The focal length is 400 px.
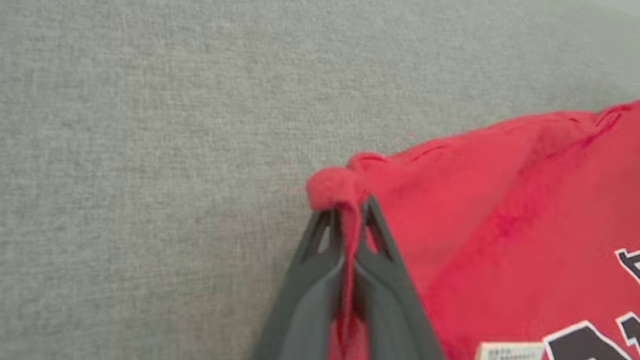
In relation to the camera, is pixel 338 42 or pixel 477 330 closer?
pixel 477 330

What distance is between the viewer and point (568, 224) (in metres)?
0.214

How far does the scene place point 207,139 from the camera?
6.42 inches

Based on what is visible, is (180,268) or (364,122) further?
(364,122)

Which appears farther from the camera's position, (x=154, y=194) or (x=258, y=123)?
(x=258, y=123)

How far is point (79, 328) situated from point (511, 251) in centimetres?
18.2

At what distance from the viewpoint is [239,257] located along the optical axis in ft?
0.483

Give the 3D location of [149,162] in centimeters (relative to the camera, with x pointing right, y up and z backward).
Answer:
(-6.3, 0.6, -15.1)

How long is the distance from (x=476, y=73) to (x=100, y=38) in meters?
0.209

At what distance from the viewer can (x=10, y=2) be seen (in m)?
0.161

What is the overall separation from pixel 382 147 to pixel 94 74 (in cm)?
12.8

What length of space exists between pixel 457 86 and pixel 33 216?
0.711 feet

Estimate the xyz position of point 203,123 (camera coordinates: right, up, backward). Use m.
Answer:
(-0.048, 0.023, -0.166)

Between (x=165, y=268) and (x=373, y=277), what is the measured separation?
8.7 cm

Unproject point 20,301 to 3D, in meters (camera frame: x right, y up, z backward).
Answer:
(-0.089, -0.036, -0.119)

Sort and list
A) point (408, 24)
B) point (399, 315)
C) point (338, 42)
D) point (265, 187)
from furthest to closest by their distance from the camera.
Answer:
point (408, 24) > point (338, 42) > point (265, 187) > point (399, 315)

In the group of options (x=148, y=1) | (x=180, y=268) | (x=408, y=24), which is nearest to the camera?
(x=180, y=268)

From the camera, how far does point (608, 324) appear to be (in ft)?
0.654

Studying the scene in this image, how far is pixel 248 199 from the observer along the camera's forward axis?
0.518 ft

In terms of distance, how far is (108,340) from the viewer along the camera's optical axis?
0.123 m

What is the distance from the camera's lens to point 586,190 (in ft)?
0.742

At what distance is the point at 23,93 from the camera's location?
0.478 feet

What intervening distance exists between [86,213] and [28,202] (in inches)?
0.69
